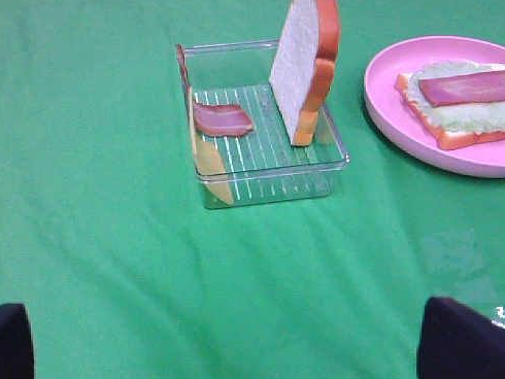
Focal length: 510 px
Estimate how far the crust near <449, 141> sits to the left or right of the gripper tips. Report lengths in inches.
Right: 8.8 in.

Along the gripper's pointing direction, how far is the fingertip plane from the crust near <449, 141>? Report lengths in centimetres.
Approx. 37.9 cm.

